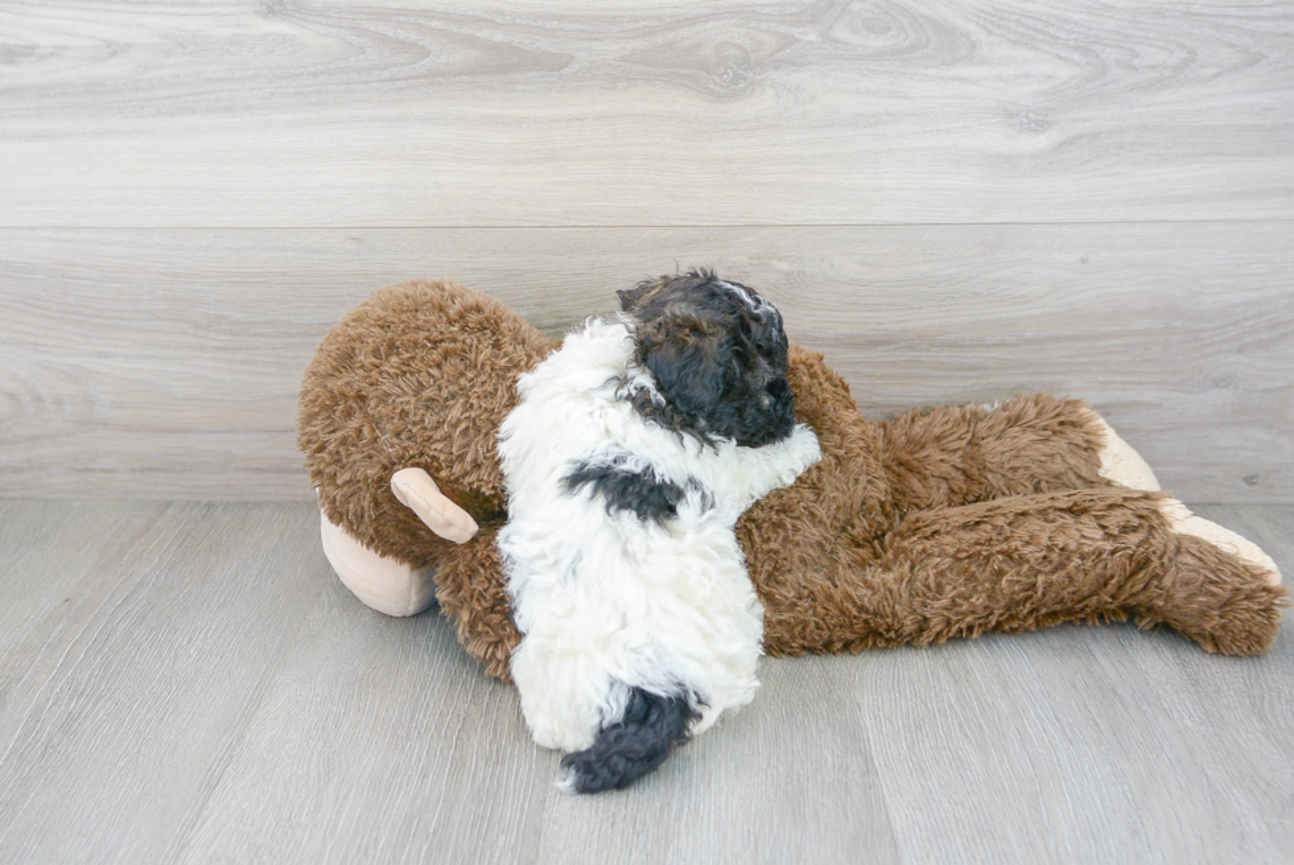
larger object (the brown teddy bear located at (807, 539) vs the puppy located at (645, 522)): brown teddy bear
width of the puppy located at (645, 522) in scene (cm): 12.7
the brown teddy bear located at (807, 539) span across (cm): 18.5
